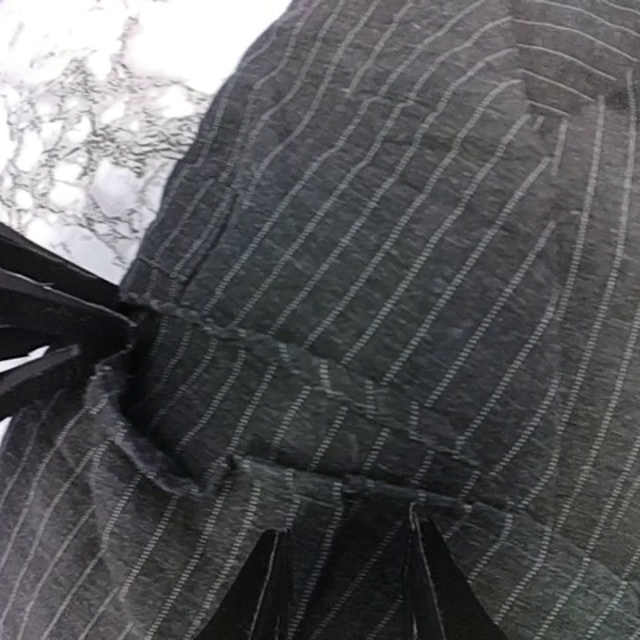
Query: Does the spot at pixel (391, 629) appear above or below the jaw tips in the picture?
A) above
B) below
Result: B
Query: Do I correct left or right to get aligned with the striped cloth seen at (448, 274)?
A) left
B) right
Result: B
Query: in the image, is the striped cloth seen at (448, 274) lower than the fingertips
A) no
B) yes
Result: A
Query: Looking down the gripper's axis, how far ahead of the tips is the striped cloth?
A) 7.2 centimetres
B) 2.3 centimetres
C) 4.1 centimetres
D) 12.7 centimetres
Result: C
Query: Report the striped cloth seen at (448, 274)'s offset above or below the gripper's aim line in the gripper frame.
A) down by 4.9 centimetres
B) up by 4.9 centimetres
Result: B
